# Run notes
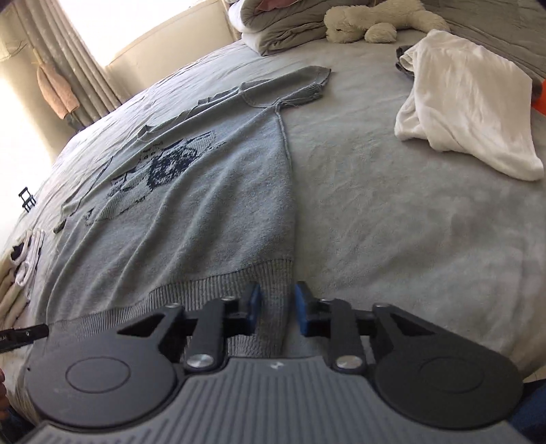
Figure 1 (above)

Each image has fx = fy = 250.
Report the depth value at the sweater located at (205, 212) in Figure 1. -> About 22.6 centimetres
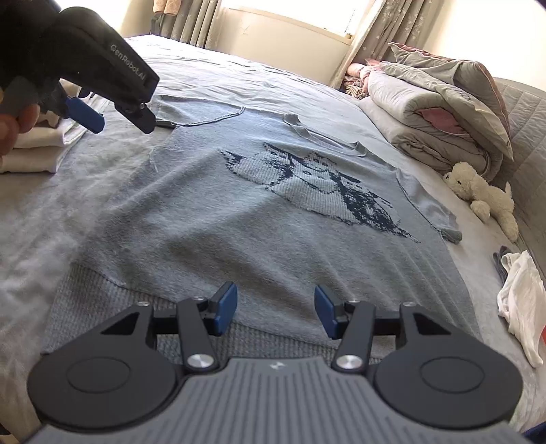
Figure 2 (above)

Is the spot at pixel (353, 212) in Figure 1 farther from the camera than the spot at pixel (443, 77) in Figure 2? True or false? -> False
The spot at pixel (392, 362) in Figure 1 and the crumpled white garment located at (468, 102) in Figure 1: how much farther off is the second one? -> About 12.4 centimetres
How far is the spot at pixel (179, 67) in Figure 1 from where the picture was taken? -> About 203.9 centimetres
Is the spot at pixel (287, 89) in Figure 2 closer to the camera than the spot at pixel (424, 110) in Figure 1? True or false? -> False
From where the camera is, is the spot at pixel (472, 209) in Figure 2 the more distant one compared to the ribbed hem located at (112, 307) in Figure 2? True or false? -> True
